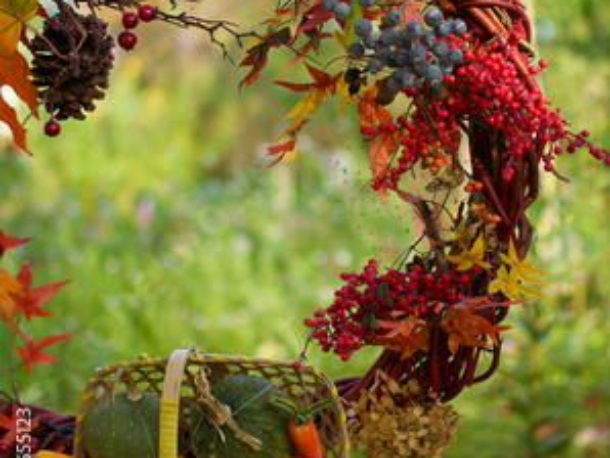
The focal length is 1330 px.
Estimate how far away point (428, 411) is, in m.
1.002
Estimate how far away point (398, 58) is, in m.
0.925
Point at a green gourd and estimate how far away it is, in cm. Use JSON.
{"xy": [248, 422], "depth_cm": 99.0}
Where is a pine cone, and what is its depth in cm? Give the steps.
Pixel: (72, 64)
Endpoints: (64, 119), (78, 15)
Apparent size = sqrt((78 - 64)**2 + (119 - 15)**2) = 105 px
Real size ~ 7.7 cm
Depth = focal length * real size / apparent size = 1330 * 7.7 / 105 = 97.5 cm
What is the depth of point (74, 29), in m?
0.972
